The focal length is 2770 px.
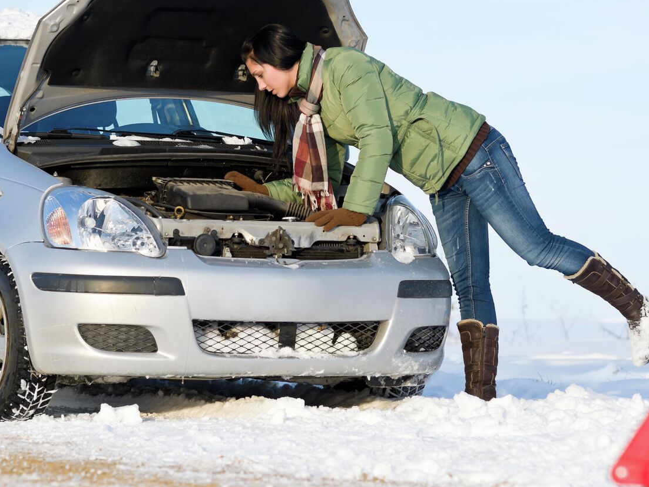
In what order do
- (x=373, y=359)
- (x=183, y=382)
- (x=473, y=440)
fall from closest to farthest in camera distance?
(x=473, y=440), (x=373, y=359), (x=183, y=382)

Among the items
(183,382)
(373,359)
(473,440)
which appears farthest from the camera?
(183,382)

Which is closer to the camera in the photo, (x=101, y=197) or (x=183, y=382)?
(x=101, y=197)

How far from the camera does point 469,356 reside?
1365cm

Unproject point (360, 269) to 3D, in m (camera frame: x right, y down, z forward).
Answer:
(0.16, 0.12, 12.50)

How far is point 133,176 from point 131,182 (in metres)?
0.03

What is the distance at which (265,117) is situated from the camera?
44.4 ft

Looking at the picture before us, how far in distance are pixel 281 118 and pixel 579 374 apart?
8211mm

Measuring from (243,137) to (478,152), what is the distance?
1.69 m

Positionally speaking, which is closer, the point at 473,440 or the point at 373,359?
the point at 473,440

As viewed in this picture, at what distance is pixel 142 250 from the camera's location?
11.7m

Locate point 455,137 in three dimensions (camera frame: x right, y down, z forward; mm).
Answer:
(630, -511, 13324)

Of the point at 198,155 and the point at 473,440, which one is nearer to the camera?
the point at 473,440

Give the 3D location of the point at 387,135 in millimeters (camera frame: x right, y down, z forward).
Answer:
(291, -498, 12836)

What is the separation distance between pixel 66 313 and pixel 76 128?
228 cm

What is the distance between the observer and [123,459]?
9.46m

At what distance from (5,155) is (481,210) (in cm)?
253

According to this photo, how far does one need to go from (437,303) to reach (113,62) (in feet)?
6.75

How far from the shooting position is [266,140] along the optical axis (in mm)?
14821

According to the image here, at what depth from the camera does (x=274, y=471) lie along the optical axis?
8960mm

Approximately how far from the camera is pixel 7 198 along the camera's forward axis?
12053mm

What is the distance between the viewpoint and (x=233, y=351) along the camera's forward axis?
470 inches

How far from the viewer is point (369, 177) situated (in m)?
12.7
